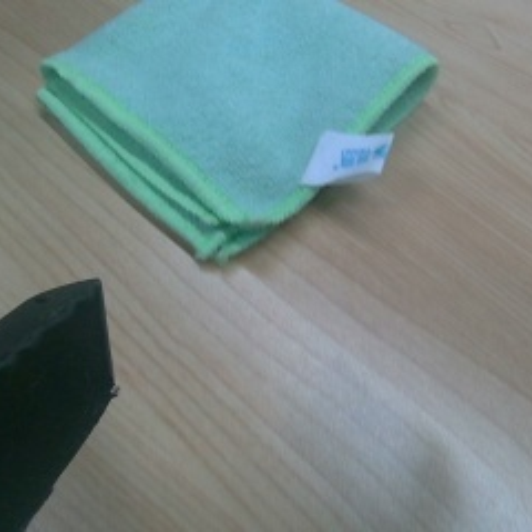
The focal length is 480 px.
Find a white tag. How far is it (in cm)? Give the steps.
Position in the image: (346, 160)
Edges: (311, 158), (384, 158)
Apparent size = 384 − 311 = 73 px
Real size ≈ 2.7 cm
Depth = focal length × real size ÷ apparent size = 480 × 2.7 ÷ 73 = 17.8 cm
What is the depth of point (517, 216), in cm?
18.7
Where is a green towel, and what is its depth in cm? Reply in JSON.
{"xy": [200, 94], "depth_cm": 19.6}
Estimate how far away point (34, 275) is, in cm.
17.2
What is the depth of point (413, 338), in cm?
16.2
